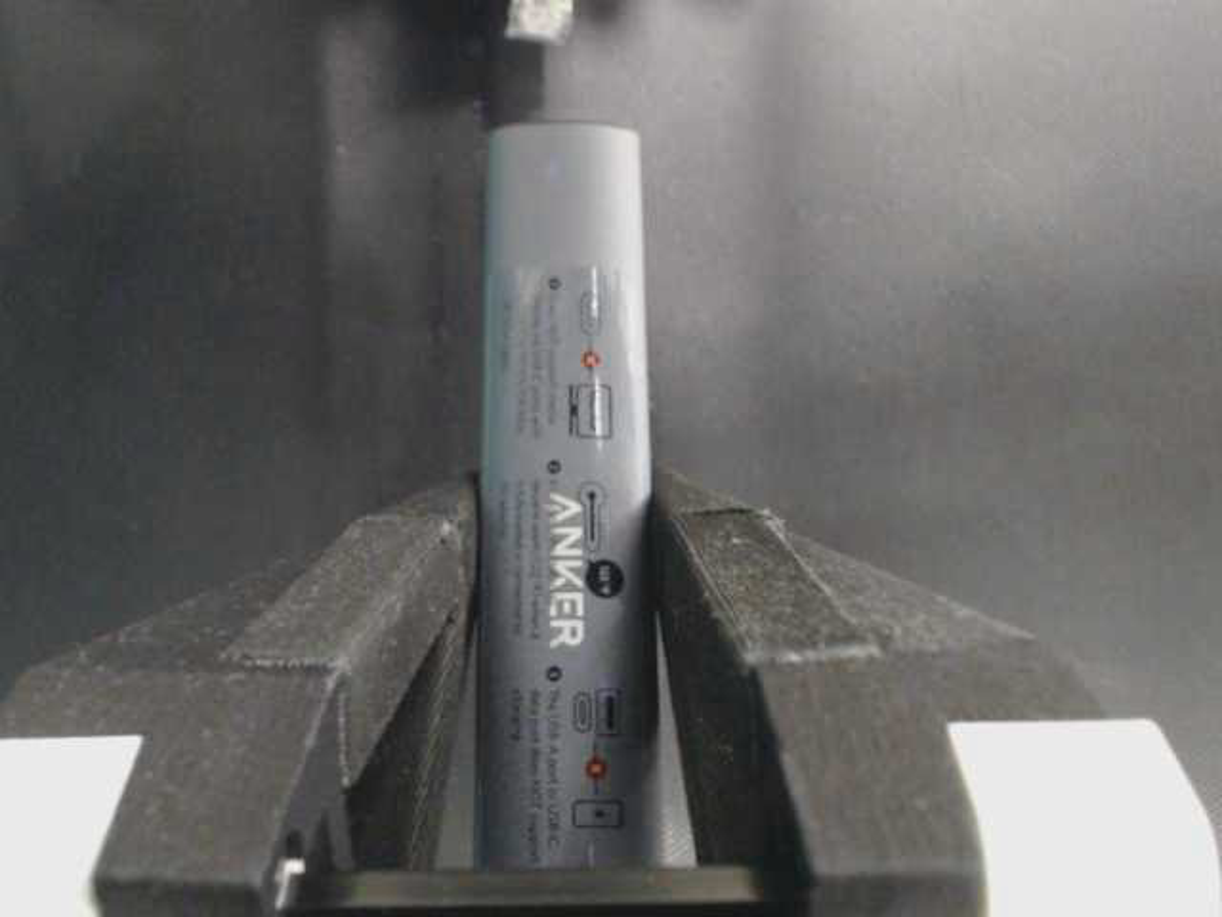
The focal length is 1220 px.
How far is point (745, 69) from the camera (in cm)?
26.6
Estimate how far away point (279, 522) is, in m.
0.23
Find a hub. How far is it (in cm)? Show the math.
Position in the image: (566, 342)
Edges: (480, 495), (650, 495)
Size in the image = 650 - 480 = 170 px
Real size ≈ 2.2 cm
Distance from the camera = focal length × real size / size in the image = 1220 × 2.2 / 170 = 15.8 cm
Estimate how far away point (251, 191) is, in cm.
25.0
